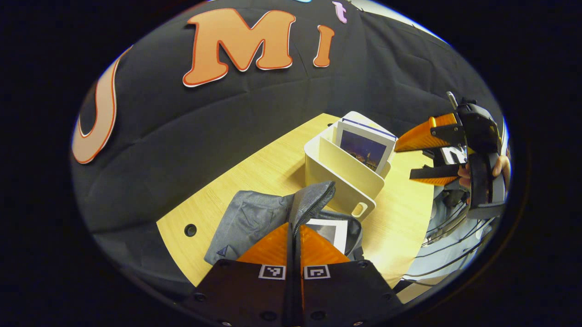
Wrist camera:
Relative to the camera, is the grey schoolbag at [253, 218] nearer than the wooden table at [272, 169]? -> Yes.
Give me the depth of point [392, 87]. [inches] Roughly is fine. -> ~33 in.
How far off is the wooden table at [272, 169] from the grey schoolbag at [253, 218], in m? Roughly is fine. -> ~0.25 m.
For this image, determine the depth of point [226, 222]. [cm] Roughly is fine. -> ~36 cm.
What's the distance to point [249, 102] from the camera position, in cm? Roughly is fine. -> ~44 cm.
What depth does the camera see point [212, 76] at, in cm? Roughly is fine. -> ~27 cm.
